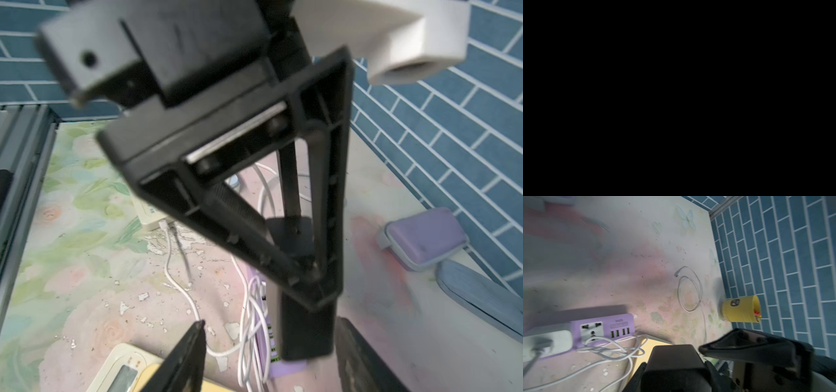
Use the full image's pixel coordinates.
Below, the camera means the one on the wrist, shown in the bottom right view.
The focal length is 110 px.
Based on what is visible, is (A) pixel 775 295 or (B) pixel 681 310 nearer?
(B) pixel 681 310

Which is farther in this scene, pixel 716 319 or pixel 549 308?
pixel 716 319

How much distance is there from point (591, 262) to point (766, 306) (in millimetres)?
730

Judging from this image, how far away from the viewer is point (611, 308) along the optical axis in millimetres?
255

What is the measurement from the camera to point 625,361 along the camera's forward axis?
26.3 centimetres

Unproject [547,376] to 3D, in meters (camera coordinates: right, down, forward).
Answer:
(-0.218, 0.118, 0.184)

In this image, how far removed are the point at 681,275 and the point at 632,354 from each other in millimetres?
293

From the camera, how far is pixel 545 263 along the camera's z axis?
0.194m

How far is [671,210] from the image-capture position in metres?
0.413

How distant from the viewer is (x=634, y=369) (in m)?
0.244

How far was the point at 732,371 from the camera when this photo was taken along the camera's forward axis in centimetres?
14.5

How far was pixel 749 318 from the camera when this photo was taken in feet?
1.512

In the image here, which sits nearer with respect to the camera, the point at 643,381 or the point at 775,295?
the point at 643,381

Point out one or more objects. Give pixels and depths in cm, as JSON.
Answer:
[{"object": "white charger block", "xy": [548, 342], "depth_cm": 13.3}, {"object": "purple power strip", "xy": [604, 329], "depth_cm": 21.6}]

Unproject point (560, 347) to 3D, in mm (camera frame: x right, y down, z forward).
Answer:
(-149, 56, 141)

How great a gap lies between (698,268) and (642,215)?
28.3cm

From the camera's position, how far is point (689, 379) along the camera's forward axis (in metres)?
0.077

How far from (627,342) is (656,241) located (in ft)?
0.949
